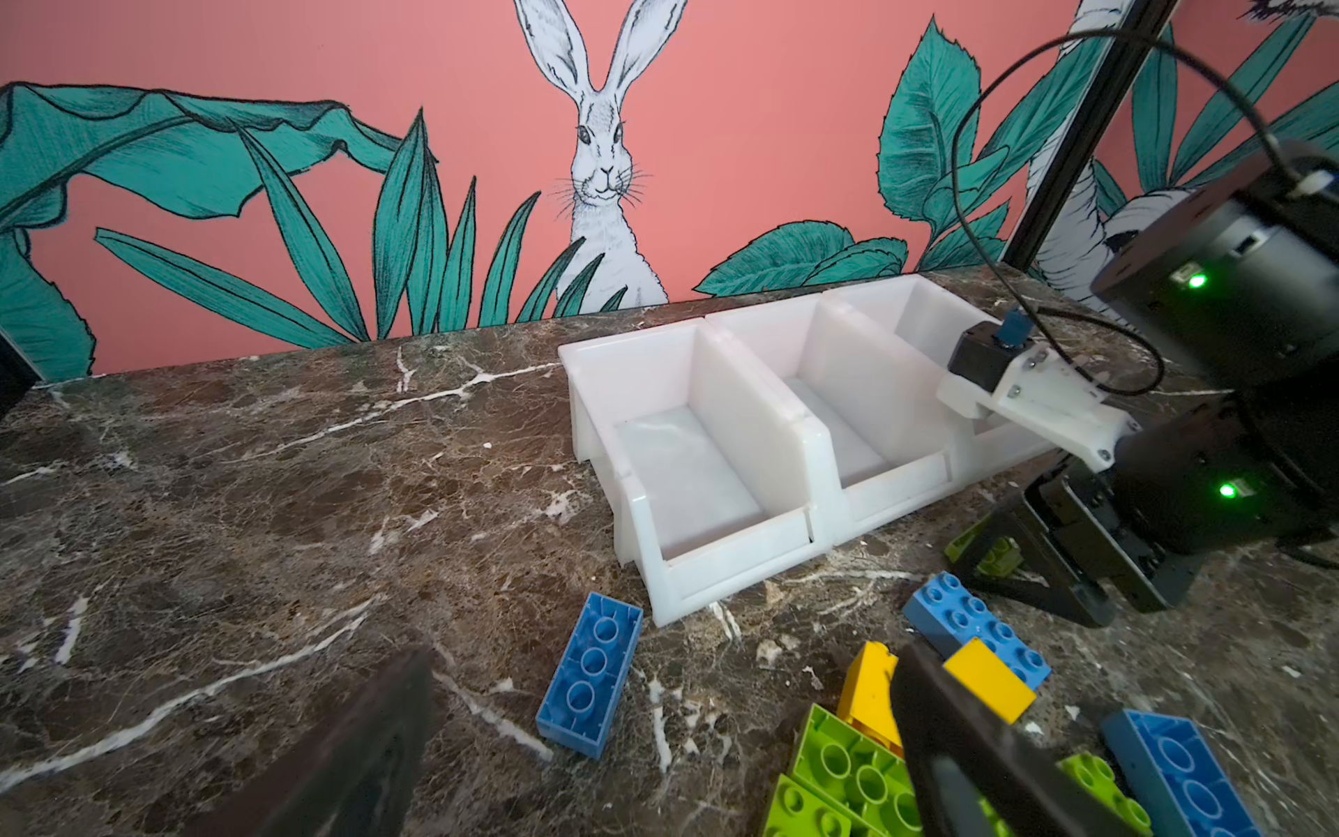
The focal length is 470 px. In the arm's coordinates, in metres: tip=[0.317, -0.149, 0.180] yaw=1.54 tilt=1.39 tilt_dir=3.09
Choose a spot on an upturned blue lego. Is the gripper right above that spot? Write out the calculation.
Upturned blue lego: at (591, 674)
Where the gripper would land: below the picture
Gap right in the picture: about -0.021 m
Gap up in the picture: about 0.065 m
Picture right, in the arm's axes = (cos(yaw), sin(yaw)) = (cos(1.54), sin(1.54)) = (0.031, 1.000)
Picture up, in the arm's axes = (-sin(yaw), cos(yaw)) = (-1.000, 0.031)
Move = gap right * picture right + gap up * picture up = -0.021 * (0.031, 1.000) + 0.065 * (-1.000, 0.031) = (-0.066, -0.019) m
Target = tip + move = (0.317, -0.149) + (-0.066, -0.019) = (0.251, -0.168) m
Length of the move = sqrt((-0.066)^2 + (-0.019)^2) = 0.069 m
Lined up (within 0.02 m)? 0.069 >= 0.02, so no
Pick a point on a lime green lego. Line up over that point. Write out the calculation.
Lime green lego: at (992, 556)
Where the gripper would land: below the picture
Gap right in the picture: about 0.214 m
Gap up in the picture: about 0.127 m
Picture right, in the arm's axes = (cos(yaw), sin(yaw)) = (cos(1.54), sin(1.54)) = (0.031, 1.000)
Picture up, in the arm's axes = (-sin(yaw), cos(yaw)) = (-1.000, 0.031)
Move = gap right * picture right + gap up * picture up = 0.214 * (0.031, 1.000) + 0.127 * (-1.000, 0.031) = (-0.120, 0.218) m
Target = tip + move = (0.317, -0.149) + (-0.120, 0.218) = (0.197, 0.069) m
Length of the move = sqrt((-0.120)^2 + 0.218^2) = 0.249 m
Lined up already (within 0.02 m)? 0.249 >= 0.02, so no
